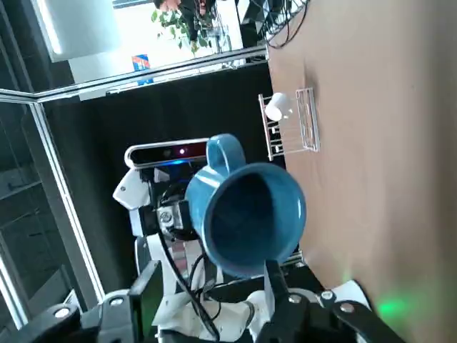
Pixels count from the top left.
From what the wrist cam shows, up or down to be dead-on the blue cup?
Answer:
Needs to go up.
Along the gripper's pointing direction, how far is the fingertip plane from the blue cup?
Answer:
74 mm forward.
how far left or right do the fingers have to go to be in line with the blue cup
Answer:
I'd say 24 mm right.
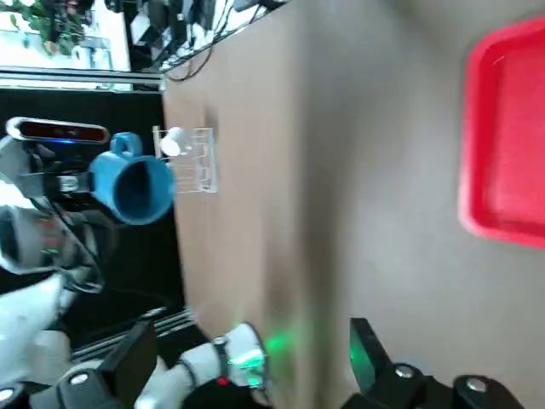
From what the wrist cam shows, up or down to be dead-on the red tray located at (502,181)?
Answer:
Needs to go up.
Along the gripper's pointing direction, how far is the fingertip plane from the red tray?
Answer:
299 mm forward.
how far left or right do the fingers have to go to be in line with the red tray
Answer:
I'd say 319 mm right.
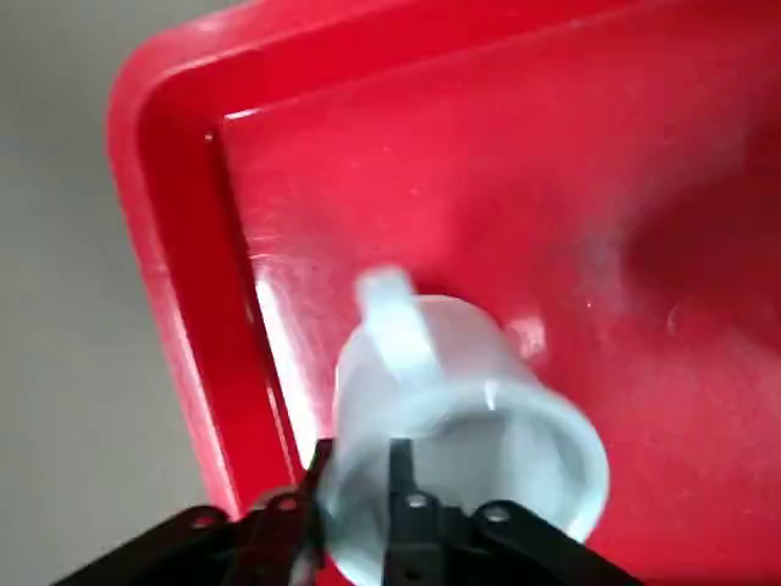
From what the wrist cam shows, up or down to be dead-on the white cup?
Answer:
Needs to go up.
Along the gripper's pointing direction, how far is the fingertip plane from the red tray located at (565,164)?
Answer:
22 mm forward.
how far left or right do the fingers have to go to be in line with the white cup
Answer:
I'd say 20 mm right.
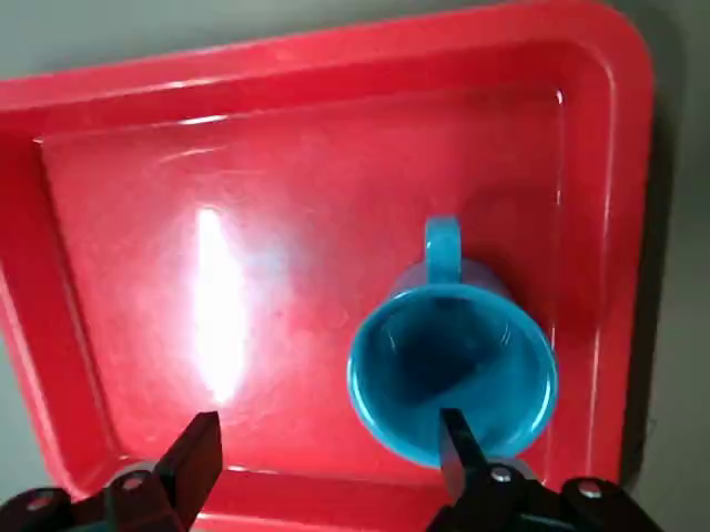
From what the wrist cam shows, up or down to be dead-on the red tray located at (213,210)?
Answer:
Needs to go up.
Along the gripper's pointing direction, how far is the fingertip plane from the blue cup?
Answer:
68 mm forward.
how far left or right do the fingers have to go to be in line with the blue cup
Answer:
I'd say 55 mm right.
